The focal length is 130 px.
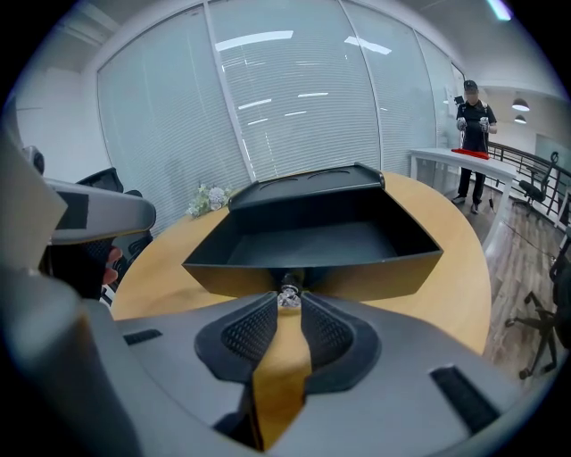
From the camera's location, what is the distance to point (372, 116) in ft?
2.48

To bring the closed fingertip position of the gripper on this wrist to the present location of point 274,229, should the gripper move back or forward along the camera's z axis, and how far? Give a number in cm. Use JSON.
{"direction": "forward", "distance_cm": 10.7}

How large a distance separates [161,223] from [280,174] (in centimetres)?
98.5

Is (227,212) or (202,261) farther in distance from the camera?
(227,212)

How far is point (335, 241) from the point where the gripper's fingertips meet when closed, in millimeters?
99

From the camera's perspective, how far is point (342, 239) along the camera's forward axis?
0.552 ft

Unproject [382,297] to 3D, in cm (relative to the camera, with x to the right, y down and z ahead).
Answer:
(9.2, 6.8, 10.8)

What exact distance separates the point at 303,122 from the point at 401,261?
0.95 m

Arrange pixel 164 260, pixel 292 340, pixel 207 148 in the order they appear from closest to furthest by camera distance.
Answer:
pixel 292 340, pixel 164 260, pixel 207 148

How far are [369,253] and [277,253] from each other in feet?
0.38

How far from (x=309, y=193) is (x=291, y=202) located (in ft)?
0.09

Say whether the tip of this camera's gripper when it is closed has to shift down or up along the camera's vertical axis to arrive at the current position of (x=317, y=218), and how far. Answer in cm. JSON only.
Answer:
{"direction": "up", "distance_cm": 6.7}

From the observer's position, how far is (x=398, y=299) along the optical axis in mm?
97

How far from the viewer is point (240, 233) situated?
0.741ft

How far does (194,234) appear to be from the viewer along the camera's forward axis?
33.3cm

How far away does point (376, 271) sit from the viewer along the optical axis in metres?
0.10

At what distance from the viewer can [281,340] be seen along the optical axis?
0.09 m

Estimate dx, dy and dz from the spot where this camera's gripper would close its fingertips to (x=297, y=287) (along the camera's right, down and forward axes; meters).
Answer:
(0.014, -0.004, -0.002)

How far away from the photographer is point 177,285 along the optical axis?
17.0cm

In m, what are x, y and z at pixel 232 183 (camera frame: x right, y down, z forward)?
(-0.369, -0.293, 0.833)

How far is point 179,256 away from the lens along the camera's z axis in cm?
24.6

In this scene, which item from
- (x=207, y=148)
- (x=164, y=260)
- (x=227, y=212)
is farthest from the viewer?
(x=207, y=148)

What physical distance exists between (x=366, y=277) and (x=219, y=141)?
95.7cm

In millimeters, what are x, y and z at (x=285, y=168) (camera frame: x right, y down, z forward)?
(-22, -396, 854)

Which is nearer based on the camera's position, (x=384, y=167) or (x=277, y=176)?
(x=277, y=176)

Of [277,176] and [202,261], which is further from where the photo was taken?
[277,176]

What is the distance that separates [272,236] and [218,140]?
831mm
